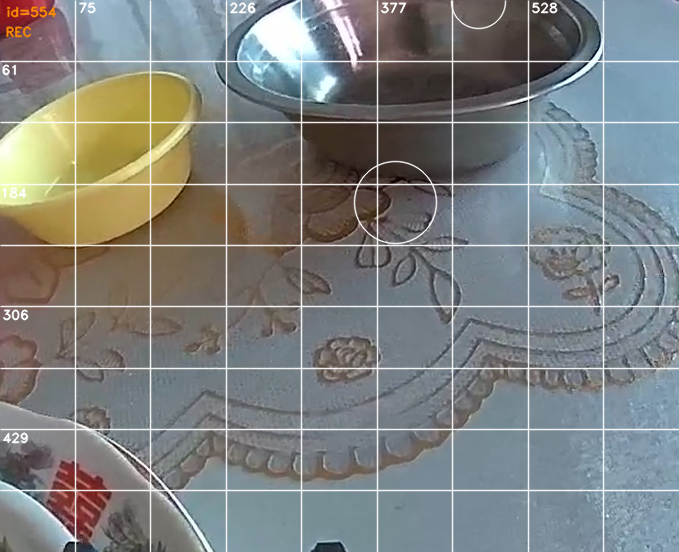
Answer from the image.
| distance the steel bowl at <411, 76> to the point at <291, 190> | 10 cm |
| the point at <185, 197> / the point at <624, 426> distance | 21 cm |
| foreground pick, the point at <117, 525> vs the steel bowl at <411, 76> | the point at <117, 525> |
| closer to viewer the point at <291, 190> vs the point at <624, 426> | the point at <624, 426> |
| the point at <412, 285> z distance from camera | 23 cm |
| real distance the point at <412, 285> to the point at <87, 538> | 14 cm |
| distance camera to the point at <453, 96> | 32 cm |
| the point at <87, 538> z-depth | 14 cm |
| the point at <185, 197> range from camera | 30 cm |
